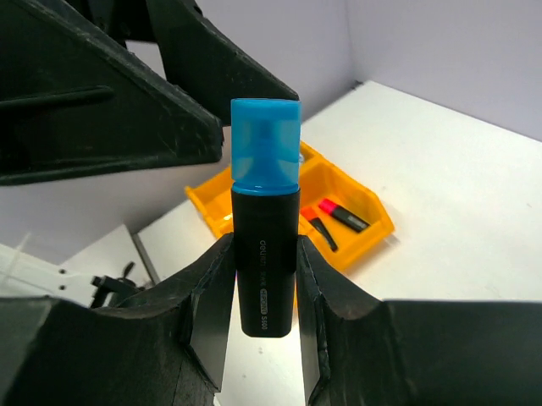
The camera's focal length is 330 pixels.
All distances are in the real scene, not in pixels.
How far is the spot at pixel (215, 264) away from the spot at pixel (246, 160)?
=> 0.040 metres
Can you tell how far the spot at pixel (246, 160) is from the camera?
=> 0.123 metres
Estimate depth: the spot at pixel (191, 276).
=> 0.096 metres
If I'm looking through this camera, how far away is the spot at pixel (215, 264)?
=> 0.107 metres
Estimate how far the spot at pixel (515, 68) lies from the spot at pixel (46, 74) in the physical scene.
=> 0.687 metres
